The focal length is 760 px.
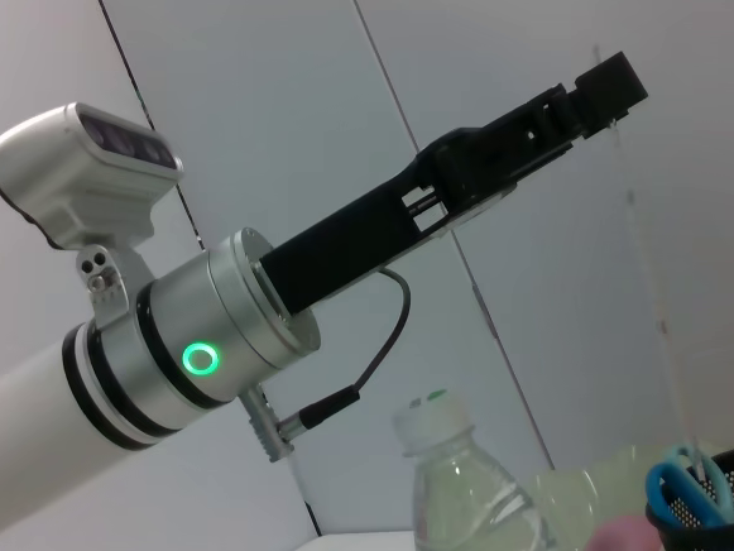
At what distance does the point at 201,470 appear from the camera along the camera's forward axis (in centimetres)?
88.4

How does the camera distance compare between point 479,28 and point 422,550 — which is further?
point 479,28

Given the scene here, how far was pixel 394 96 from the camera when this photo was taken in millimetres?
638

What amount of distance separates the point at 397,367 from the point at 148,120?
46.5 cm

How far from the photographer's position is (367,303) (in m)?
0.744

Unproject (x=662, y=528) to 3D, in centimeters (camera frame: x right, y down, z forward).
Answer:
(11.3, 9.7, 29.4)

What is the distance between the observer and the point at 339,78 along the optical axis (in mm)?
683

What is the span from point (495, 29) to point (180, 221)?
52.1 cm

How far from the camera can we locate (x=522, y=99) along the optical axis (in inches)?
21.63

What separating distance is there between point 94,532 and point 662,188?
65.7 cm

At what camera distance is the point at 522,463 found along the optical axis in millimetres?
651

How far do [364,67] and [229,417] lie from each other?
0.464 m

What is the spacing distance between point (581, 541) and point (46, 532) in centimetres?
54.2

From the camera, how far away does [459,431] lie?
321mm

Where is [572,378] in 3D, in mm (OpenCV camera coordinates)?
(158, 79, 587)

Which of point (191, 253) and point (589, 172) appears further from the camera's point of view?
point (191, 253)

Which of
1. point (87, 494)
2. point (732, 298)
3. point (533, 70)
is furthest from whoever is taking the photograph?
point (87, 494)

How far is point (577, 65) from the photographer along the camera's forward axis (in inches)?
20.16

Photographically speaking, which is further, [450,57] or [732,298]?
[450,57]

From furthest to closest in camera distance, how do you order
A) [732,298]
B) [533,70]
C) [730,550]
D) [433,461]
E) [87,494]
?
[87,494] → [533,70] → [732,298] → [433,461] → [730,550]

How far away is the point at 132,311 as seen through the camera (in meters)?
0.263

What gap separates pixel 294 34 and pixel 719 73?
39.1 centimetres

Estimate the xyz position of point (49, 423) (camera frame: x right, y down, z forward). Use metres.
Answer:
(-0.108, 0.050, 0.264)
